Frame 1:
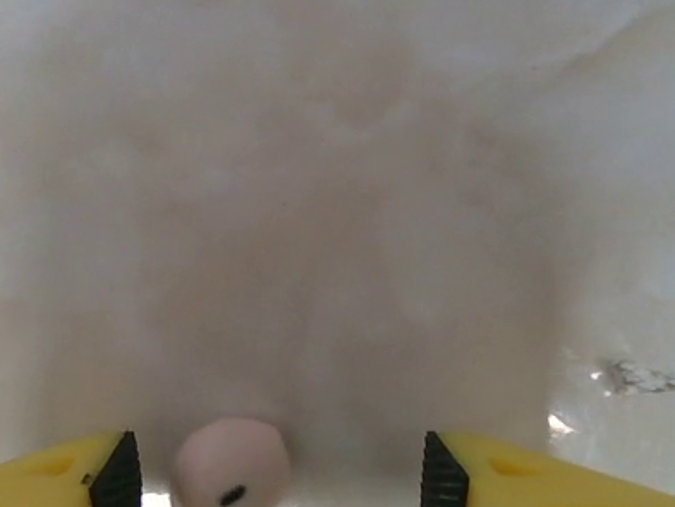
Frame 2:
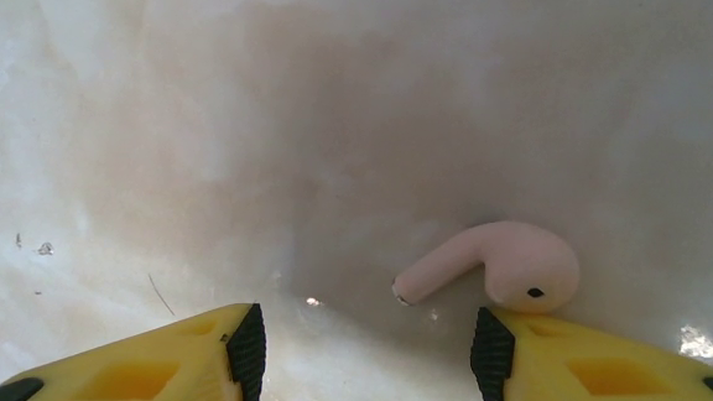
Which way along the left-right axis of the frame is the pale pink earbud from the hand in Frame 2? Right.
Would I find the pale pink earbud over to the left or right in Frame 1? Left.
